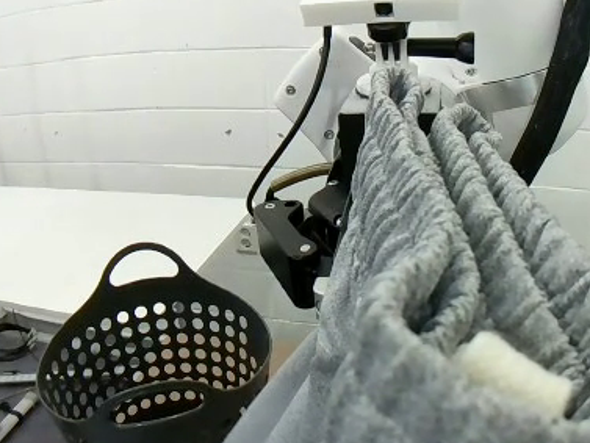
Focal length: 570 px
[request] Give me the depth of the spot at (525, 420). Use a full sentence.
[reply] The camera sees the spot at (525, 420) at a depth of 0.06 metres.
[request] Judge whether the spot at (3, 437) lies more than 3.6 metres away from the camera. Write 1 for yes and 0 for no.
[reply] 0
[request] How long would a straight line from the spot at (121, 157) to the spot at (80, 5) be? Use a full sentence.
[reply] The 3D distance between the spot at (121, 157) and the spot at (80, 5) comes to 0.56 metres.
[request] What's the straight distance from the spot at (3, 437) over to the spot at (525, 420)? Use a full sentence.
[reply] Measured in 3D, the distance from the spot at (3, 437) to the spot at (525, 420) is 2.11 metres.
[request] For this image, determine the depth of the spot at (80, 5). Use a full sentence.
[reply] Relative to the camera, the spot at (80, 5) sits at a depth of 1.78 metres.
[request] Estimate the camera's range to the spot at (24, 310). Use a full sentence.
[reply] The range from the camera to the spot at (24, 310) is 1.01 metres.
[request] How much distance separates the camera from the spot at (161, 102)? Use a full sentence.
[reply] The spot at (161, 102) appears at a camera distance of 1.87 metres.
[request] Give the 3D distance separating the spot at (161, 102) and the spot at (147, 396). Use a full sentence.
[reply] The actual distance between the spot at (161, 102) and the spot at (147, 396) is close to 1.39 metres.
